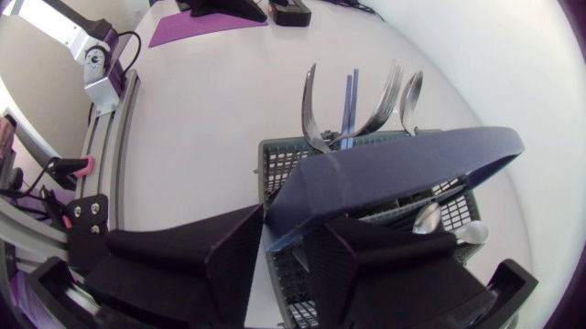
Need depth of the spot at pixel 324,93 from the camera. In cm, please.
37.6 cm
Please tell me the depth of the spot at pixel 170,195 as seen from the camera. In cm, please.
24.8 cm
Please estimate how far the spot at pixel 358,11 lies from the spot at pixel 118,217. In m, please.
1.030 m
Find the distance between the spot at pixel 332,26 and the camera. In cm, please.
56.4 cm
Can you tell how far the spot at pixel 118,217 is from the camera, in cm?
20.6 cm
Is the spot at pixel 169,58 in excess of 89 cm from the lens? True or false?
false
